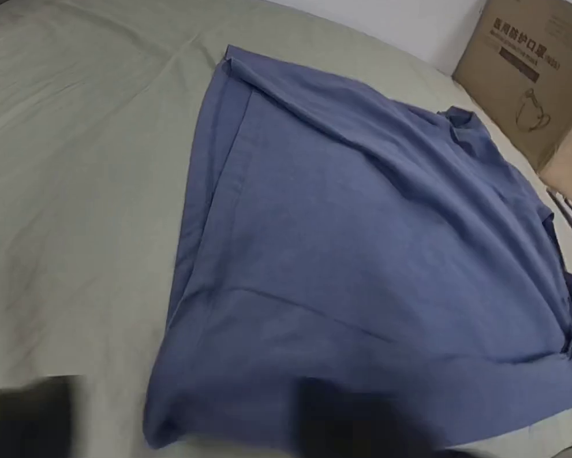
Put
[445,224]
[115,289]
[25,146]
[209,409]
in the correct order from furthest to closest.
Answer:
[445,224] → [25,146] → [115,289] → [209,409]

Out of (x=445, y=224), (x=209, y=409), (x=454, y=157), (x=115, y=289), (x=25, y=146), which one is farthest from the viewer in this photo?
(x=454, y=157)

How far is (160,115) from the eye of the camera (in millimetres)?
284

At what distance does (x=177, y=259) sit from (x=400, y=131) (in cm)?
36.3

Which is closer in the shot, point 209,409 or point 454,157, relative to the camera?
point 209,409

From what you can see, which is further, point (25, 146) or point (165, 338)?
point (25, 146)

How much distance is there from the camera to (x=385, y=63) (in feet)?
2.484

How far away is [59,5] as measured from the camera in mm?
468

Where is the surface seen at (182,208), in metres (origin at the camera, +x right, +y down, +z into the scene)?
(-0.071, -0.015, 0.218)

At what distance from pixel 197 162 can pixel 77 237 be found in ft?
0.383

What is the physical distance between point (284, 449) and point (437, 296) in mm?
168

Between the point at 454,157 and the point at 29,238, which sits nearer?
the point at 29,238

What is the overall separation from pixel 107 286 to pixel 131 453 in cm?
9.2

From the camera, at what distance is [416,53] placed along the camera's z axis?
110.0 centimetres

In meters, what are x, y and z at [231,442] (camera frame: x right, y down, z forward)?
(-0.020, 0.104, 0.137)

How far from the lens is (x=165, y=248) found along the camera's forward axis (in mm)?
193

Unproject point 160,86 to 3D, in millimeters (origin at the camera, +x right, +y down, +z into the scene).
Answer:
(-129, -159, 320)

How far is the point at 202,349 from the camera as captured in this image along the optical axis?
157 millimetres

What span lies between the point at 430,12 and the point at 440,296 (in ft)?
3.879

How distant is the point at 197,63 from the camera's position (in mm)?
389

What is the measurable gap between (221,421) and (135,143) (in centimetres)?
21.9

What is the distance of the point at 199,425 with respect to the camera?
5.23 inches

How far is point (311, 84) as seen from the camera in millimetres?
433
